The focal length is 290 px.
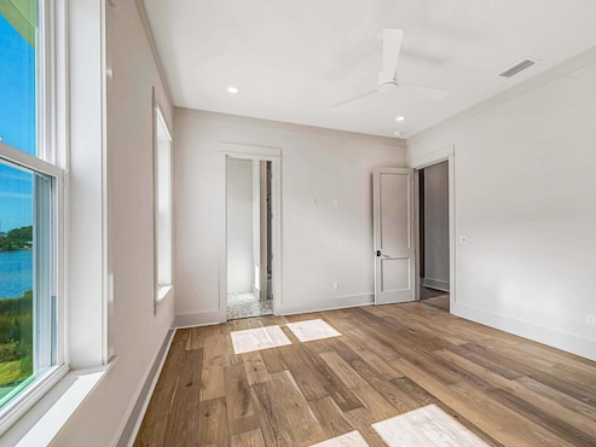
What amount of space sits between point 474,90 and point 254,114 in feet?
9.13

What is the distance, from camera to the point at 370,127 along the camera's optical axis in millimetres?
4507

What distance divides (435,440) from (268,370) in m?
1.43

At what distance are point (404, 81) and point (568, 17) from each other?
136 centimetres

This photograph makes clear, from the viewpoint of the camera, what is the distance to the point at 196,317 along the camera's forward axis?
386cm

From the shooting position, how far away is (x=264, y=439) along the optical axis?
1.66 m

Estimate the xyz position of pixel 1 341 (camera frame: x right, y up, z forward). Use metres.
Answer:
(-0.96, -0.39, 1.00)

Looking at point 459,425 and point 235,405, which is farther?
point 235,405

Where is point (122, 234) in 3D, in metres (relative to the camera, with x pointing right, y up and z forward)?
(-0.97, -0.07, 1.68)

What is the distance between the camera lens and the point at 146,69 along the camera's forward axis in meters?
2.40

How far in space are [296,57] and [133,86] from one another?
147 cm

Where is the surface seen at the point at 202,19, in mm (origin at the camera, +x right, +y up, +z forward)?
(-718, 1566, 2340)

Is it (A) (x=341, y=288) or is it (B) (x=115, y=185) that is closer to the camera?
(B) (x=115, y=185)

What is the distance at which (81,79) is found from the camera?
1.36 metres

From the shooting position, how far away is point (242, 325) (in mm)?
3820

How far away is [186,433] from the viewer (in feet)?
5.75

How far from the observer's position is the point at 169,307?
3436mm

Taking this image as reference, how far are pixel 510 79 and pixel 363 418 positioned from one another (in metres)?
3.63

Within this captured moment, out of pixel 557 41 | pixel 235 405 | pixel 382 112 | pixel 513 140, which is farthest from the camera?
pixel 382 112

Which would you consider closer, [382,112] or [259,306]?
[382,112]

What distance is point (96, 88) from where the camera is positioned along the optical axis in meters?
1.38

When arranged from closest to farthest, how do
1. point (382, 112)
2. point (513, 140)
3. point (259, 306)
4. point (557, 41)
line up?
1. point (557, 41)
2. point (513, 140)
3. point (382, 112)
4. point (259, 306)

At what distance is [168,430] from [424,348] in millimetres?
2373
